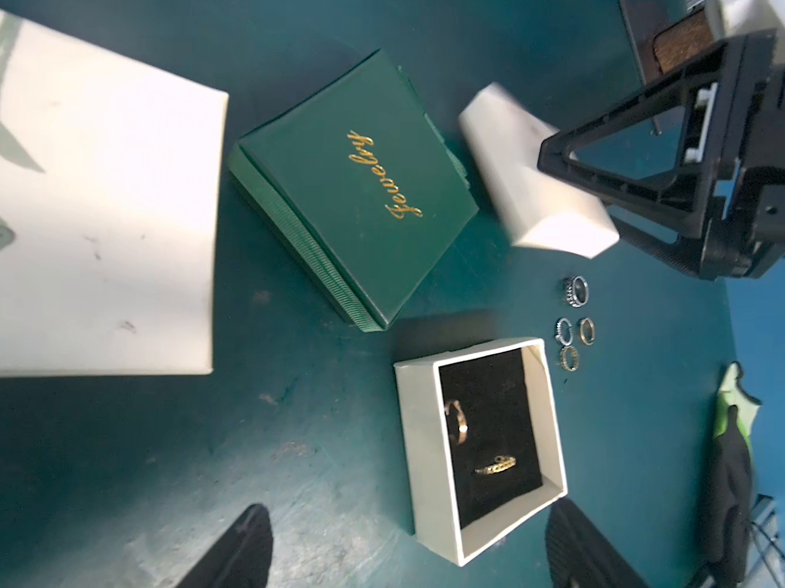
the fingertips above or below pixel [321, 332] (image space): below
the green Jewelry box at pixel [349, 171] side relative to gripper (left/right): left
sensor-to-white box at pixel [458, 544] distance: 16.9 cm
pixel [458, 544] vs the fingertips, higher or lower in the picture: lower
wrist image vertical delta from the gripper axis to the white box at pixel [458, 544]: down: 8.5 cm
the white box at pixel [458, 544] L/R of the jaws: right
